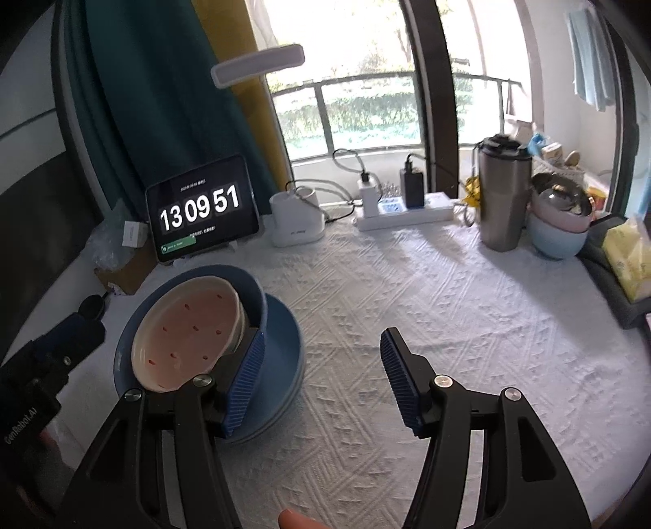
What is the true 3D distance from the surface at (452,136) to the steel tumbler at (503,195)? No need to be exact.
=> 270 millimeters
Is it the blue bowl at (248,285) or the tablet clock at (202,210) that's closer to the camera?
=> The blue bowl
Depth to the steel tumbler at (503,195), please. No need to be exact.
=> 262 millimeters
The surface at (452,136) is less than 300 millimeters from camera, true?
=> Nope
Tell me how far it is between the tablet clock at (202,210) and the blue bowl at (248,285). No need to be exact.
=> 332 millimeters
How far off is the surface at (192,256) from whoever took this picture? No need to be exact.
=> 474 millimeters
